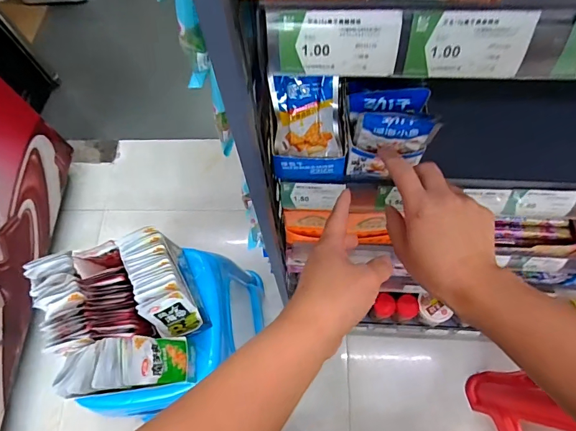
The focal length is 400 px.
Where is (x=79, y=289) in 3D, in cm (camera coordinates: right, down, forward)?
(-33.3, 11.9, 64.0)

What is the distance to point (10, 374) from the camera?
1059mm

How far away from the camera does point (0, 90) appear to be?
101.5 cm

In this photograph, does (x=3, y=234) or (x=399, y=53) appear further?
(x=3, y=234)

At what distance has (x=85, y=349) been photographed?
590mm

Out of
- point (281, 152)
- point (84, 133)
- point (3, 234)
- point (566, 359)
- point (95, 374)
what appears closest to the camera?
point (566, 359)

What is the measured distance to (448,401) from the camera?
1108 mm

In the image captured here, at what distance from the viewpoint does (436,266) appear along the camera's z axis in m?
0.32

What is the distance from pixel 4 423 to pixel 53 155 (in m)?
0.75

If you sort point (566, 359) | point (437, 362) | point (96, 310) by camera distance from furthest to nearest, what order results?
point (437, 362)
point (96, 310)
point (566, 359)

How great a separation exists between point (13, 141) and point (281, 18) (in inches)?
43.12

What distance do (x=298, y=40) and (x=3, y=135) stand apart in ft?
3.52

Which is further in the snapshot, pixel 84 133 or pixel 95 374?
pixel 84 133

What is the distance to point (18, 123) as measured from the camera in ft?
3.53

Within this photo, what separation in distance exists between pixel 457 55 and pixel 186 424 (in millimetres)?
262

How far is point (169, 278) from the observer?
2.090 ft

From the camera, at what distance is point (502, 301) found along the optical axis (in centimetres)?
28.3

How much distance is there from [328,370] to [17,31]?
5.010ft

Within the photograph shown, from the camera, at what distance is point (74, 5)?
147.5cm

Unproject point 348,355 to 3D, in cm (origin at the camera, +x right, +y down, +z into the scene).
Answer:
(17.4, 40.7, 115.9)

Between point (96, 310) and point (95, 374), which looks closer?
point (95, 374)

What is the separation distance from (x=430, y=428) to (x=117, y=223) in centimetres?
110.0

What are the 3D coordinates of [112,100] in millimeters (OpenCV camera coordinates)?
(-679, -448, 1550)
